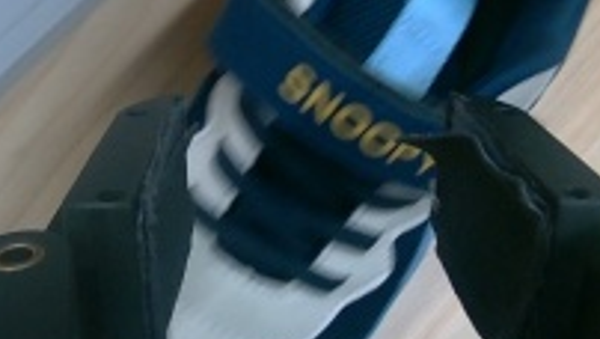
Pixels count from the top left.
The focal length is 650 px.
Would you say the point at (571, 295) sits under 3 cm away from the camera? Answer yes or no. no
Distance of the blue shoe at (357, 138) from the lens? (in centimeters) It's roughly 14.5 cm from the lens.
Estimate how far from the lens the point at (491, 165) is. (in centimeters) Approximately 9.1 cm.
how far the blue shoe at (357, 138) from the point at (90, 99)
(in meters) It comes to 0.109 m.
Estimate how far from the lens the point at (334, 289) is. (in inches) The camera is 6.5 in from the point at (334, 289).
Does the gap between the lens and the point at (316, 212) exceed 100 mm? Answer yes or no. yes
